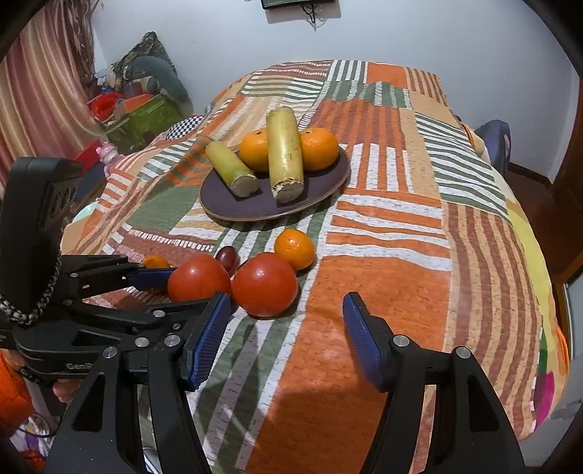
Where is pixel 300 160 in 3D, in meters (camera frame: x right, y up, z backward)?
(0.016, 0.084, -0.223)

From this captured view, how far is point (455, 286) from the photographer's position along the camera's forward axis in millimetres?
140

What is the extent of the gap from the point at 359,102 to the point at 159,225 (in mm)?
427

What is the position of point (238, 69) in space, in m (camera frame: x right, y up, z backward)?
(-0.298, 1.099, -1.113)

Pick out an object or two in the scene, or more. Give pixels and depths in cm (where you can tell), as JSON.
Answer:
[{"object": "curtain", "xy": [40, 109]}, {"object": "cloth-covered table", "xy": [437, 219], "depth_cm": 19.4}, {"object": "dark purple plate", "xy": [321, 193], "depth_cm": 22.5}, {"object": "small orange", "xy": [294, 248], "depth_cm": 16.9}, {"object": "red tomato", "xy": [199, 279], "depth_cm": 14.7}]

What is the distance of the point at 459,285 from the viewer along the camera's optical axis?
139mm

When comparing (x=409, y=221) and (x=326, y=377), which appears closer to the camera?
(x=326, y=377)

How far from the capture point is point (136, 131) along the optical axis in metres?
1.116

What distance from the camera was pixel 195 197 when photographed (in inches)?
11.85

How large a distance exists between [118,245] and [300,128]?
0.353 metres

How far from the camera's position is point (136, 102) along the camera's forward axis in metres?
1.028

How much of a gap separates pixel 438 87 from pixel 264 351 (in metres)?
0.745

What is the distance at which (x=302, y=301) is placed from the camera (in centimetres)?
16.2

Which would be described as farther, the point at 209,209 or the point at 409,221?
the point at 209,209

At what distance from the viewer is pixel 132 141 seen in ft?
3.880

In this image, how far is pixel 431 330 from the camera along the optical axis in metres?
0.129

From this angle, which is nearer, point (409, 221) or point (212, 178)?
point (409, 221)
